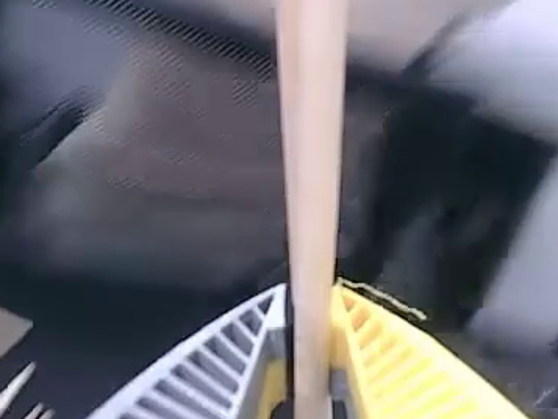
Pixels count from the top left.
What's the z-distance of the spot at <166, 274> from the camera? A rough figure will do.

About 604mm.

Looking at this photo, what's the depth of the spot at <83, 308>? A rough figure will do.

I'd estimate 545mm.

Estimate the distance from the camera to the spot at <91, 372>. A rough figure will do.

Roughly 494mm from the viewpoint.

